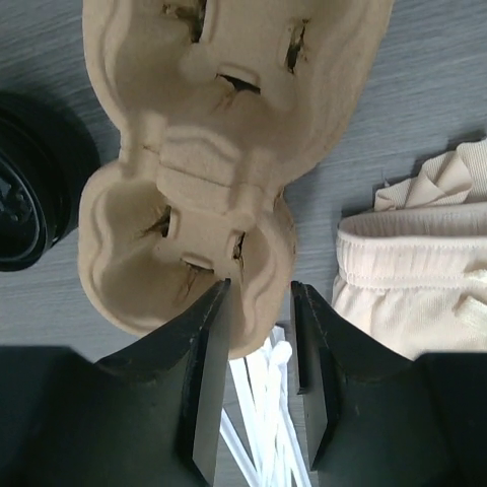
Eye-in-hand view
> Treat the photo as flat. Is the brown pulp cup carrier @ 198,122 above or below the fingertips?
above
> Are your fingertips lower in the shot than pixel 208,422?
no
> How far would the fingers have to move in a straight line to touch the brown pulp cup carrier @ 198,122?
0.073 m
